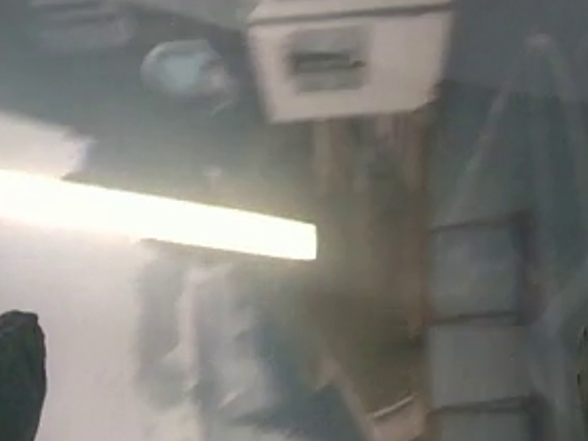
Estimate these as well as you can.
So is the surface at (x=522, y=400) further from the camera than 39cm, would you say? (yes/no)
Answer:
No.
Say whether the surface at (x=519, y=354) is located less than 50cm from the camera that shot this. (yes/no)
Answer:
Yes.
In the actual world, the surface at (x=105, y=199) is how far from the surface at (x=551, y=107) (centimetres)? Number only.
Answer:
14.6
What's the depth of the surface at (x=105, y=199) in this frame (centimetres)? Number only.
Answer:
29.8
Could you estimate how far the surface at (x=536, y=78) is from the camera (centimetres)? Number only.
Answer:
28.3
dist the surface at (x=519, y=354) to the surface at (x=536, y=78) (centimetres)? Number only.
Answer:
8.7
What distance is the surface at (x=446, y=63) from the camera at (centimetres)? Number only.
Answer:
28.6
